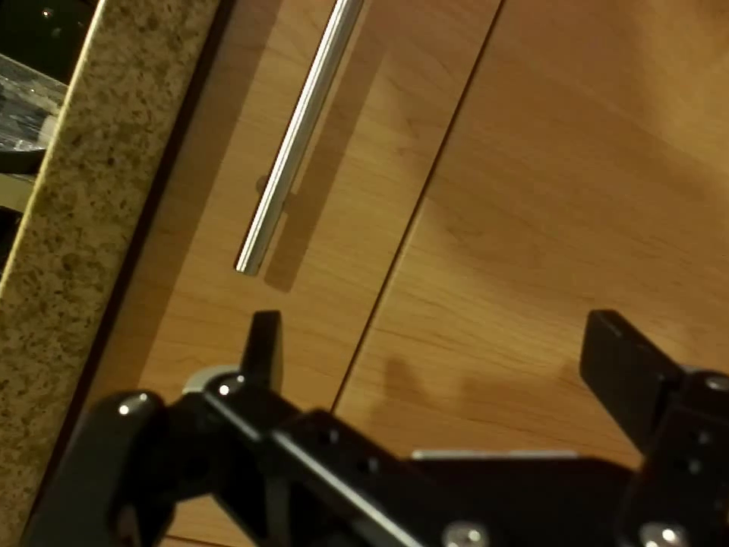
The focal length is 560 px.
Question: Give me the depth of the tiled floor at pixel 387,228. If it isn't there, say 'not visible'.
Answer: not visible

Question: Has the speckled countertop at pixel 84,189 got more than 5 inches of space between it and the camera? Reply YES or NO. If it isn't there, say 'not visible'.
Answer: YES.

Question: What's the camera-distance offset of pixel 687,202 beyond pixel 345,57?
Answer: 3.4 inches.

